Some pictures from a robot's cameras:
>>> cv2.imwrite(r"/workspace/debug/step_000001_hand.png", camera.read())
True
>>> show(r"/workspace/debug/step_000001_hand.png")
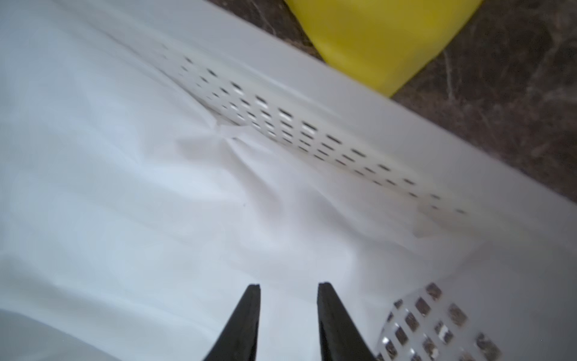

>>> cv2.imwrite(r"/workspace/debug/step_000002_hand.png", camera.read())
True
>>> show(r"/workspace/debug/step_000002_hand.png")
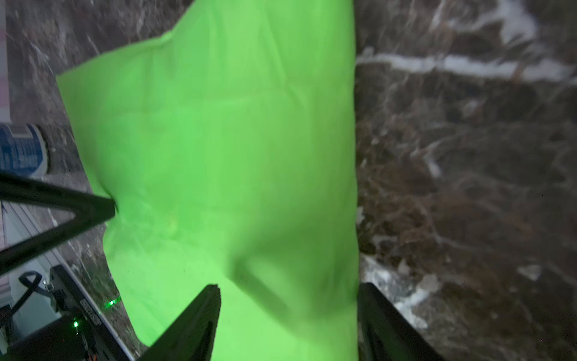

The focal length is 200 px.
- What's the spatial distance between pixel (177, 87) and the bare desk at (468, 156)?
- about 16.1 cm
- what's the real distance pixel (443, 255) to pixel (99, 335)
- about 39.6 cm
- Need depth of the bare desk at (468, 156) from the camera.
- about 8.7 cm
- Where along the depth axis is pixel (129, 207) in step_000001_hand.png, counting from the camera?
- about 16.3 cm
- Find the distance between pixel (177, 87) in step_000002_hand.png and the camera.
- about 12.9 cm
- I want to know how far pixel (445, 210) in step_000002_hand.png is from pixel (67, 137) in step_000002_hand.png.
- about 37.0 cm
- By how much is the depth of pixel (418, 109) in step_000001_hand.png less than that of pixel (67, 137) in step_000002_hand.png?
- 8.8 cm
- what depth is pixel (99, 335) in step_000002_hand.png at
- about 26.7 cm
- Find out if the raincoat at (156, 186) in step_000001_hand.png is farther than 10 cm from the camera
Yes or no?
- yes
